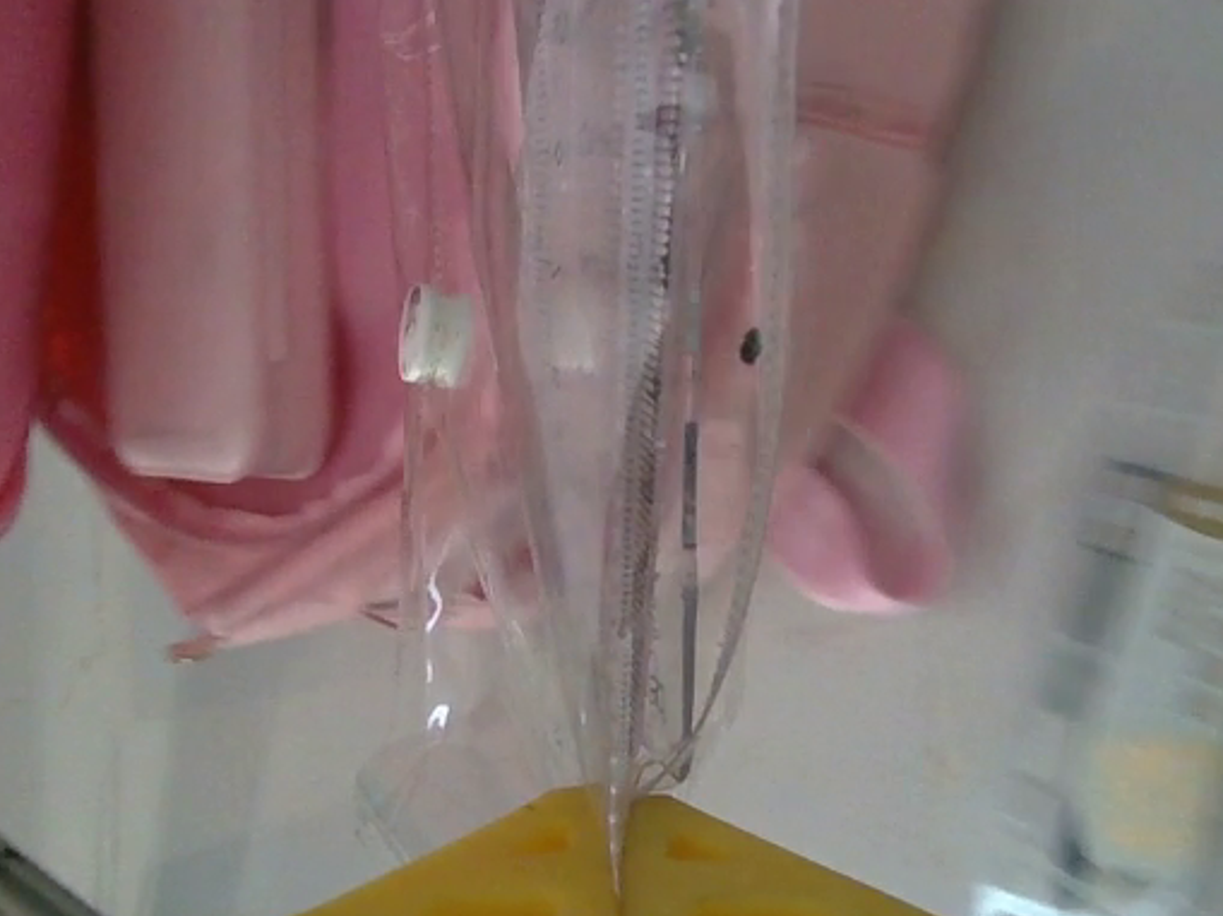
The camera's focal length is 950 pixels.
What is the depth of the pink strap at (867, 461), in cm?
21.9
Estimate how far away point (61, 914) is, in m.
0.574
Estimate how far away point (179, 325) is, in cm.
26.9
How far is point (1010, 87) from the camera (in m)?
0.193
